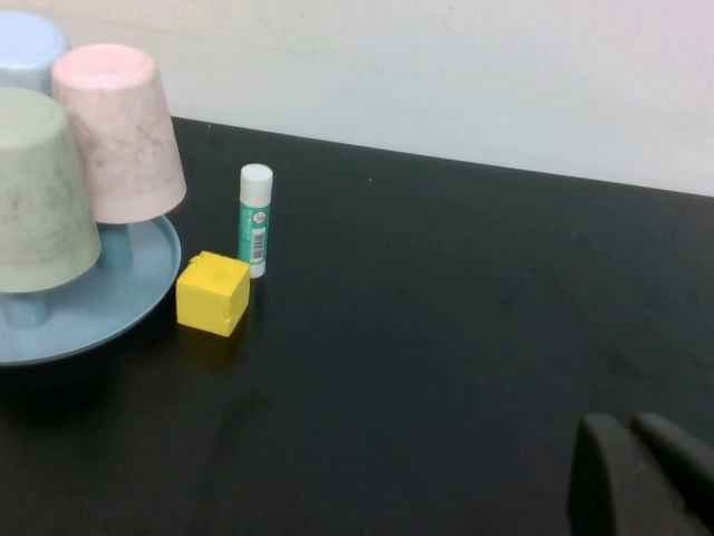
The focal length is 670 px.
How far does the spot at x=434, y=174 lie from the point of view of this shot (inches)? 19.4in.
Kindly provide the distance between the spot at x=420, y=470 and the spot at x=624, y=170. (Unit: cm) 33.3cm or so.
